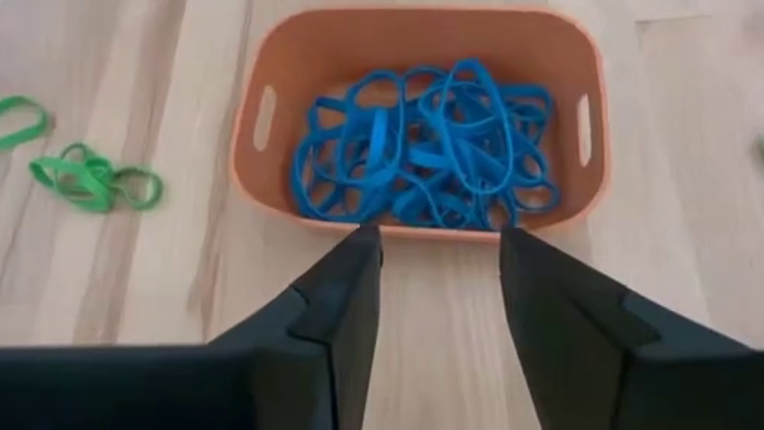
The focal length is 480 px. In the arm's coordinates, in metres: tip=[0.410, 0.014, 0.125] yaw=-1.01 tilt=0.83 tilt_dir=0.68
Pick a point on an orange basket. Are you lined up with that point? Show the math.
Orange basket: at (327, 45)
Spot straight below the gripper: (455, 326)
Error right in the image: about -0.058 m
Error up in the image: about 0.131 m
Image right, in the arm's axes = (cos(yaw), sin(yaw)) = (cos(-1.01), sin(-1.01)) = (0.532, -0.847)
Image up, in the arm's axes = (-sin(yaw), cos(yaw)) = (0.847, 0.532)
Move = error right * image right + error up * image up = -0.058 * (0.532, -0.847) + 0.131 * (0.847, 0.532) = (0.080, 0.119) m
New position = tip + move = (0.410, 0.014) + (0.080, 0.119) = (0.490, 0.133) m
Length of the move = sqrt(0.080^2 + 0.119^2) = 0.143 m
Lined up (within 0.02 m)? 0.143 >= 0.02, so no
